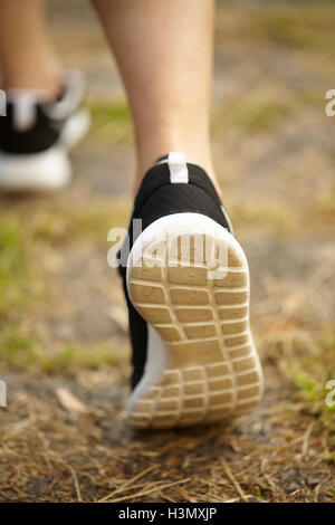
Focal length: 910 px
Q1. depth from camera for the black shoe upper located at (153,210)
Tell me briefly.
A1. It's roughly 60.9 centimeters from the lens.

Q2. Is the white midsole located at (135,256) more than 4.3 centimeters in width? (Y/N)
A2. Y

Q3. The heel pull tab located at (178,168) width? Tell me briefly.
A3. Around 1.2 centimeters across.

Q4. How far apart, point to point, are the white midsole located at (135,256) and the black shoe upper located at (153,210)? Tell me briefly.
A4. It comes to 3.7 centimeters.

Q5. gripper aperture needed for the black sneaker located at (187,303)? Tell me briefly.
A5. That'd be about 8.1 centimeters.

